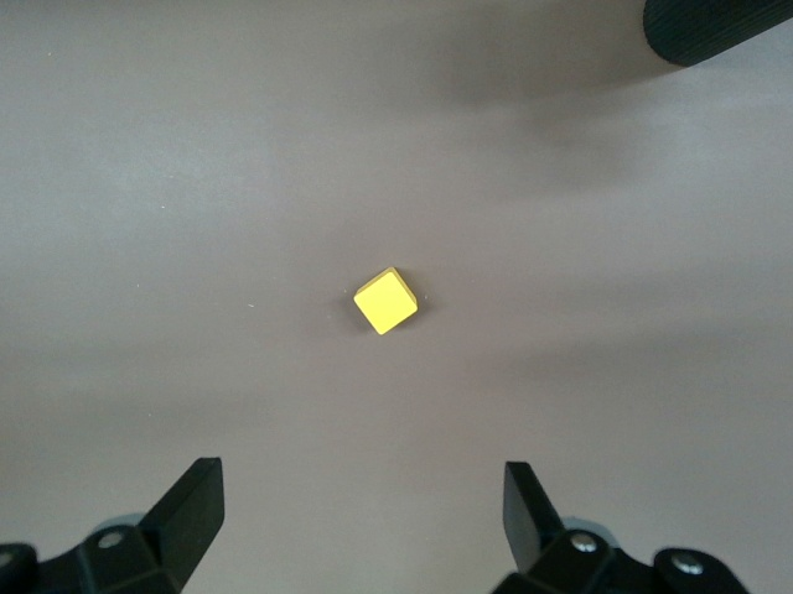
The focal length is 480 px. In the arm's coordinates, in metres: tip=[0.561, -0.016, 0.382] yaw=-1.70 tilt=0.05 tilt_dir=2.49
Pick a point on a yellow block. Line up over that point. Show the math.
Yellow block: pixel (387, 302)
Spot straight below the gripper: (393, 306)
Offset right in the image ≈ -0.007 m
Offset up in the image ≈ 0.004 m
Image right, in the arm's axes = (cos(yaw), sin(yaw)) = (cos(-1.70), sin(-1.70)) = (-0.129, -0.992)
Image up, in the arm's axes = (-sin(yaw), cos(yaw)) = (0.992, -0.129)
Move = offset right × image right + offset up × image up = -0.007 × (-0.129, -0.992) + 0.004 × (0.992, -0.129) = (0.005, 0.006) m
New position = tip + move = (0.561, -0.016) + (0.005, 0.006) = (0.566, -0.010) m
Length of the move = √(0.005² + 0.006²) = 0.008 m
Lined up before moving (within 0.02 m)? 0.008 < 0.02, so yes
